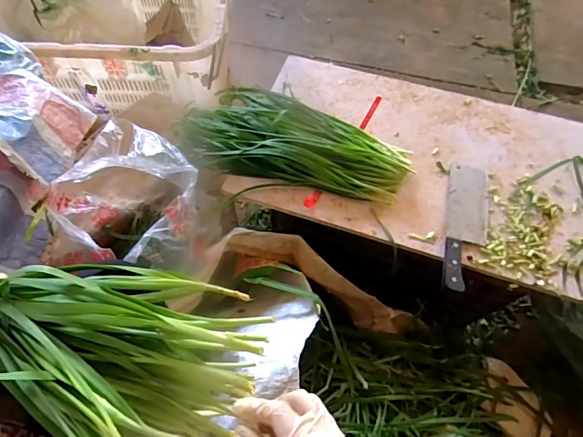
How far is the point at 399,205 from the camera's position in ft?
2.360

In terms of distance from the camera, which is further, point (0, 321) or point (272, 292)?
point (272, 292)

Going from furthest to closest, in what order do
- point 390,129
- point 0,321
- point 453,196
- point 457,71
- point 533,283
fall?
point 457,71, point 390,129, point 453,196, point 533,283, point 0,321

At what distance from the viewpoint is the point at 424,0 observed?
165.2 centimetres

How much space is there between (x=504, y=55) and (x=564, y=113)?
12.54 inches

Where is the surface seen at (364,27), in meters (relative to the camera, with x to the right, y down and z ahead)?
(0.279, -0.733, 1.527)

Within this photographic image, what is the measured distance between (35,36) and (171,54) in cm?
67.5

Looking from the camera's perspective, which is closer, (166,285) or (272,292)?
(166,285)

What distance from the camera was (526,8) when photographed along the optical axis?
67.85 inches

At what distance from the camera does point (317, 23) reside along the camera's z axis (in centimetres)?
153.3

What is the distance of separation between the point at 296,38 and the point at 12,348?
1421mm

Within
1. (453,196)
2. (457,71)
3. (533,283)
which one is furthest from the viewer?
(457,71)

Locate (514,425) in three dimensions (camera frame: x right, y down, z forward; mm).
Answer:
(437, 408, 803)

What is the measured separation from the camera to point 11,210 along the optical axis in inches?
25.76

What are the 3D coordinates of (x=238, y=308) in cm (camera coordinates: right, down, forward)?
(-10.4, 17.5, 75.2)

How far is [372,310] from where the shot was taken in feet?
2.401

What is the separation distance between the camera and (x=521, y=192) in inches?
29.72

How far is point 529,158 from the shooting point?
0.809 meters

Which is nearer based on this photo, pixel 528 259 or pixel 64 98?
pixel 528 259

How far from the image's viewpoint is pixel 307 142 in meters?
0.729

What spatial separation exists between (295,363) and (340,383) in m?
0.196

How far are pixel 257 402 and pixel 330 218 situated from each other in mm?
423

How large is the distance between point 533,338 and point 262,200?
73.2 cm
